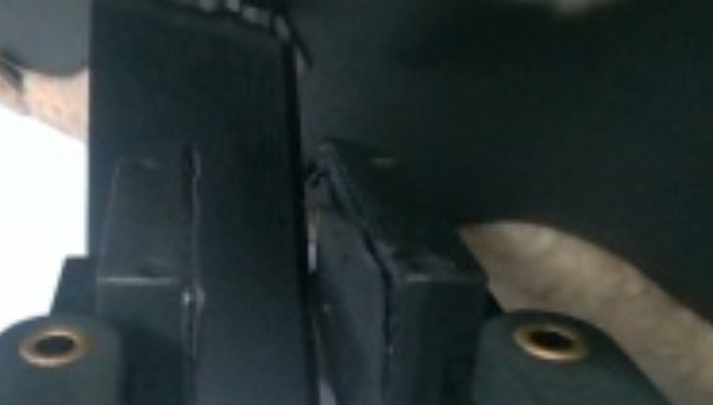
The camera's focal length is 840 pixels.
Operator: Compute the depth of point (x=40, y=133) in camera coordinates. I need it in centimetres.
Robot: 19.5
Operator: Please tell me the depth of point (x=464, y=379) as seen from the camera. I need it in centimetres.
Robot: 7.9
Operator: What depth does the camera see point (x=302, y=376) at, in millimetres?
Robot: 101
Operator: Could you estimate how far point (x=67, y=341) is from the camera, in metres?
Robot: 0.063
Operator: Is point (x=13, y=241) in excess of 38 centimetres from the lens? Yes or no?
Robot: no
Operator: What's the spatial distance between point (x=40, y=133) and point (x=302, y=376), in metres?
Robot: 0.124
